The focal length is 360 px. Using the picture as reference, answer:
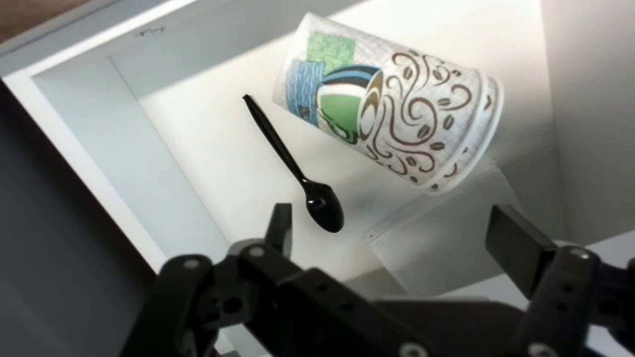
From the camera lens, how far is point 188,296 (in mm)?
94

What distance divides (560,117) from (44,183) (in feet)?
1.198

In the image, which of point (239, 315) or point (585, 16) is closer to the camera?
point (239, 315)

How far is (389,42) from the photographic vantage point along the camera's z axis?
198 millimetres

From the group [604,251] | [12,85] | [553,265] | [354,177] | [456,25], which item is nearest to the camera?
[553,265]

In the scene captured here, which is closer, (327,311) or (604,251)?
(327,311)

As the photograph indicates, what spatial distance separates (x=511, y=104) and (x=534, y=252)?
0.192 m

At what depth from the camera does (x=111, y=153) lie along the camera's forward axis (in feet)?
0.736

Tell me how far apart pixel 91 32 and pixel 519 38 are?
0.883 feet

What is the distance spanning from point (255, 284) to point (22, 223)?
178mm

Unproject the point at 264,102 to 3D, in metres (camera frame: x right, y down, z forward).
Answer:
(-0.041, -0.058, 0.272)

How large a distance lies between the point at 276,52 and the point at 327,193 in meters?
0.117

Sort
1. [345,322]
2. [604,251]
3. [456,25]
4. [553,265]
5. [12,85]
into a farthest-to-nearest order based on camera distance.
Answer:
[456,25] → [604,251] → [12,85] → [553,265] → [345,322]

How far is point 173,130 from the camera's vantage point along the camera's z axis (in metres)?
0.278

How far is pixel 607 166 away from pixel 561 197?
0.249ft

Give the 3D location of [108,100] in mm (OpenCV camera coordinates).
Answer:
(-136, -51, 235)

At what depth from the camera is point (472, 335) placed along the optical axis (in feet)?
0.275

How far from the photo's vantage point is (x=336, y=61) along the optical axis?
20.1 centimetres

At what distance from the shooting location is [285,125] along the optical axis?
0.280 m

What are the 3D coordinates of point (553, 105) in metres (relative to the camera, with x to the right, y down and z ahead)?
(0.183, -0.058, 0.285)

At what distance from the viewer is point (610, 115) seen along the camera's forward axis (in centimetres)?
23.0

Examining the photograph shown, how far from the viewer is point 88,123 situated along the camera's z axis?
0.212m

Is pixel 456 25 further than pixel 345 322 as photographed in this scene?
Yes
